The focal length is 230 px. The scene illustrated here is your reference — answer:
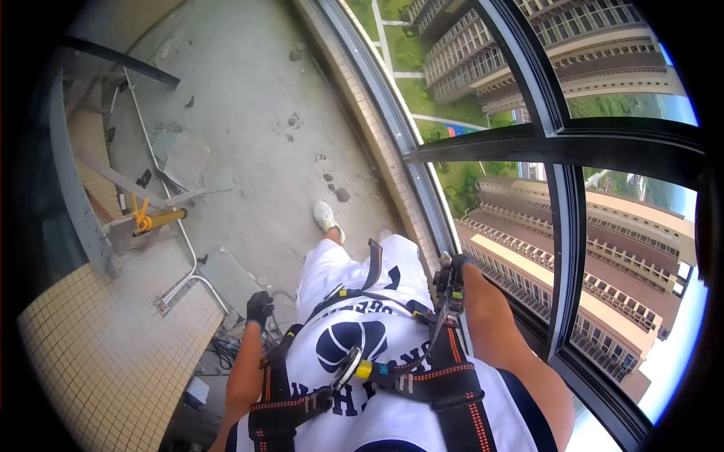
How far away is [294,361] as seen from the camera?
0.262 metres

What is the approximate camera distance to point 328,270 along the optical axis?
0.651 m

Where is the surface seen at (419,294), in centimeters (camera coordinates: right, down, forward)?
(15.5, 16.8, 55.7)

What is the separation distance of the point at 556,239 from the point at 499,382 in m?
0.353

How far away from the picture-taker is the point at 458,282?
0.686m

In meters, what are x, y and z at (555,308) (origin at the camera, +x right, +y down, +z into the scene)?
(0.502, 0.204, 0.402)

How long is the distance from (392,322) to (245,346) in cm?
39.7

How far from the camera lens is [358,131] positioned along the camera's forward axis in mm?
1263

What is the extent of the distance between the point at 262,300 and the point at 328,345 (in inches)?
17.68

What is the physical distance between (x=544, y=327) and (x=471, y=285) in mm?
425

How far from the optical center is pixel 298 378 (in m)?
0.235

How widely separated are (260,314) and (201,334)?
0.954 m

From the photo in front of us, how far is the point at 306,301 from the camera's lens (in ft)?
1.882

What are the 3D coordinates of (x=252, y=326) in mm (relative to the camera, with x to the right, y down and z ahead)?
(-294, 272, 550)

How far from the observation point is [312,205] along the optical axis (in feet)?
4.440

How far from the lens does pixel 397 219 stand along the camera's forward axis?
1.433m

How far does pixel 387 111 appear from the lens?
41.02 inches

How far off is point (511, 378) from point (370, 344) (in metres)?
0.190
